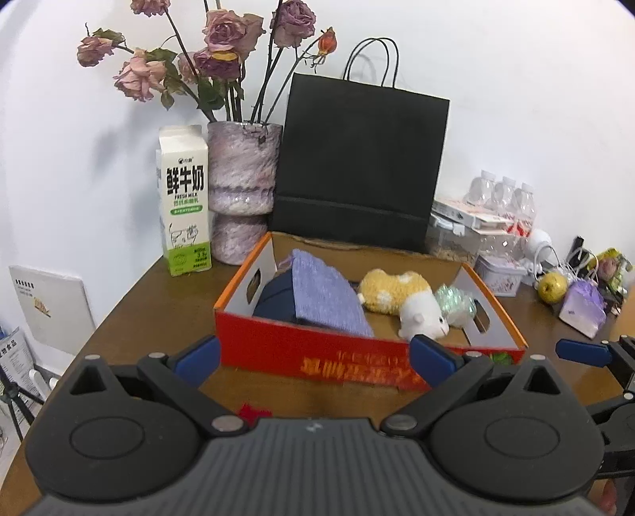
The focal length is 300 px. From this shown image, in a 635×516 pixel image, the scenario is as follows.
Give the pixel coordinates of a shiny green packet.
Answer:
(457, 304)

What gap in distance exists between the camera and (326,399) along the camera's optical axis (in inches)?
10.50

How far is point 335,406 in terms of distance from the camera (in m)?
0.259

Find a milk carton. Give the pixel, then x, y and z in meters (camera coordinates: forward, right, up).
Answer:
(185, 203), at (0.405, -0.194, 0.092)

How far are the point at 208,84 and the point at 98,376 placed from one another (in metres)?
0.439

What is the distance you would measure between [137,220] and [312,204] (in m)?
0.412

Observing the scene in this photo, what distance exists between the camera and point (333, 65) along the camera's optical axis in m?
0.457

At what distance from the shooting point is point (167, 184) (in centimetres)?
37.7

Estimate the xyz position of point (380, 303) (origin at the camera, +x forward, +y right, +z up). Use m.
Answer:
(0.390, 0.088, -0.052)

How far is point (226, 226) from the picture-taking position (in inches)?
18.62

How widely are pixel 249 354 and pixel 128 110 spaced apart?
0.565 metres

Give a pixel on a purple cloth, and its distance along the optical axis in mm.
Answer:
[326,298], 342 mm

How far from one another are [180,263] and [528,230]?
0.708 m

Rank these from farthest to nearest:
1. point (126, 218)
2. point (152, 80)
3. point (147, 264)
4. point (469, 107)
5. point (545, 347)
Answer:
point (147, 264), point (126, 218), point (469, 107), point (545, 347), point (152, 80)

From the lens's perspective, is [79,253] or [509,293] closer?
[509,293]

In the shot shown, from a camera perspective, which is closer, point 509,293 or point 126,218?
point 509,293

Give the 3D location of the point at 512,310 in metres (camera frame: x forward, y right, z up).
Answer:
(0.461, 0.370, -0.086)

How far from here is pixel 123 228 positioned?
583 mm

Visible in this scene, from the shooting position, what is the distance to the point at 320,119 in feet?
1.346

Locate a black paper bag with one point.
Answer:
[357,167]

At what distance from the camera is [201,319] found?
35.5 centimetres
